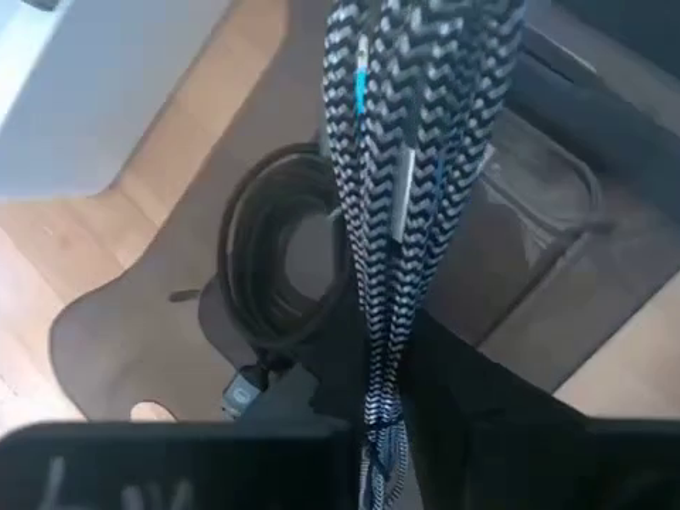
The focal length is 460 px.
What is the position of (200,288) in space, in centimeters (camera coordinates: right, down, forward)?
(-7.3, 1.7, 23.8)

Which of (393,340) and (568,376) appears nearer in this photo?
(393,340)

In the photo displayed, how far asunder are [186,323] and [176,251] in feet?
0.13

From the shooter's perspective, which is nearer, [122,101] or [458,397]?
[458,397]

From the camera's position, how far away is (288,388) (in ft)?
0.22

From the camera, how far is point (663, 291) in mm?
176

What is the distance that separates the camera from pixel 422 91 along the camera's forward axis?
0.239 feet

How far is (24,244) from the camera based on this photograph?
272mm

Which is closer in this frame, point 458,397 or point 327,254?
point 458,397

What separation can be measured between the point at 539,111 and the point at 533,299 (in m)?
0.07

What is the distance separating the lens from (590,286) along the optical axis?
7.24 inches

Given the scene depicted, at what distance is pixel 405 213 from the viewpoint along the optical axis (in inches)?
3.16

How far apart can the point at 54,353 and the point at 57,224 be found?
0.252 feet

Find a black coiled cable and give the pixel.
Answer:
[282, 262]

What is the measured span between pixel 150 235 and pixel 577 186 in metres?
0.21

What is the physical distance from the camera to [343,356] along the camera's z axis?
0.256ft

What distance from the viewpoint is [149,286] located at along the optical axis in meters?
0.25

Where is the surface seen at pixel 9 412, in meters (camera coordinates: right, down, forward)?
(-0.208, 0.099, 0.279)
